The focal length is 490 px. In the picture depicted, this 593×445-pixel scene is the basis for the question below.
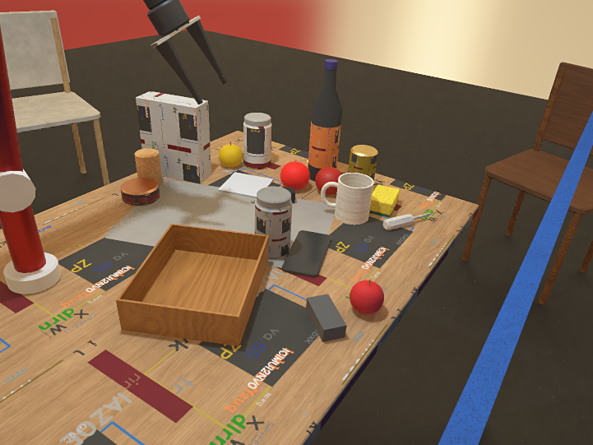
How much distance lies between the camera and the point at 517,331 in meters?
0.374

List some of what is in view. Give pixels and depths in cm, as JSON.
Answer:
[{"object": "mug", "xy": [351, 198], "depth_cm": 107.3}, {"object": "box", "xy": [176, 134], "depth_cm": 119.0}, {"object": "bottle", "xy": [325, 123], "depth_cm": 120.0}, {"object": "jar", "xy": [274, 219], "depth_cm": 92.2}]

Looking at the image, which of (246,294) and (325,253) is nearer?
(246,294)

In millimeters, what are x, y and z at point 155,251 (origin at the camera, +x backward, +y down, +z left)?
(-879, 51, 253)

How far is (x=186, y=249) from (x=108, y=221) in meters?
0.214

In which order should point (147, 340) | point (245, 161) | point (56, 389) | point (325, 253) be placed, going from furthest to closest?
point (245, 161)
point (325, 253)
point (147, 340)
point (56, 389)

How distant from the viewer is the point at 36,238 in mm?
834

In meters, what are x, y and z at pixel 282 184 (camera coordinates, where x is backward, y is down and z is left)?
(-1.260, -0.097, 0.036)

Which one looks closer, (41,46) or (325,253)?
(325,253)

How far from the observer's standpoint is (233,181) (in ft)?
4.102

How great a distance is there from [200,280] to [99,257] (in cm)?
21.6

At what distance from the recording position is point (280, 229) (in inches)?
36.92

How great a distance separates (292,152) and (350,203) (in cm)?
42.1

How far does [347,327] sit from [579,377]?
50.71 inches

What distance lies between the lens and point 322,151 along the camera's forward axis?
1238mm

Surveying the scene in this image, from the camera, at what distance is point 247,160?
52.07 inches

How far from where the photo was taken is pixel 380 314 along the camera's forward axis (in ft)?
2.783

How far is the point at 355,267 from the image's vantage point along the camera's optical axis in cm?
96.4
